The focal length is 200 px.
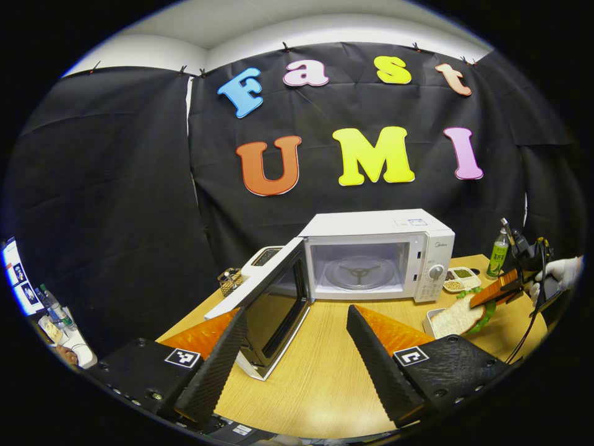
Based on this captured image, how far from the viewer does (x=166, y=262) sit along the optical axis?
0.738 metres

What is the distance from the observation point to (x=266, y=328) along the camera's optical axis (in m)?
0.304

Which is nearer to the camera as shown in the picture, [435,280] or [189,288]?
[435,280]

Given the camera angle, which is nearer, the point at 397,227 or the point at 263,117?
the point at 397,227

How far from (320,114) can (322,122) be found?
0.043 metres

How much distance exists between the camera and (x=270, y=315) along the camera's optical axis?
0.319 meters

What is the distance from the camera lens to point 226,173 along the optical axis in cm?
84.8

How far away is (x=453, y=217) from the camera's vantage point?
2.195 ft

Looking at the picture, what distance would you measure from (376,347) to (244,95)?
1.084m

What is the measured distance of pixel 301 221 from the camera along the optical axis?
0.836m

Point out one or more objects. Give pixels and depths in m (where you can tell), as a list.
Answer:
- white microwave [377, 238]: 0.428 m
- small white dish [431, 319]: 0.315 m
- wire basket [228, 282]

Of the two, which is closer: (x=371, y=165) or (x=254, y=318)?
(x=254, y=318)

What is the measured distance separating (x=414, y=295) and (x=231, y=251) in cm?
80.9

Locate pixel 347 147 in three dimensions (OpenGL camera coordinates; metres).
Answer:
(0.208, 0.360, -0.750)

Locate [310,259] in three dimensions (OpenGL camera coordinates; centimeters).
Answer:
(3.6, -10.8, -50.1)

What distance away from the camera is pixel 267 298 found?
312mm

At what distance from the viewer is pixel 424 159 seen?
676 mm

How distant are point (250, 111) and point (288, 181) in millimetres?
442
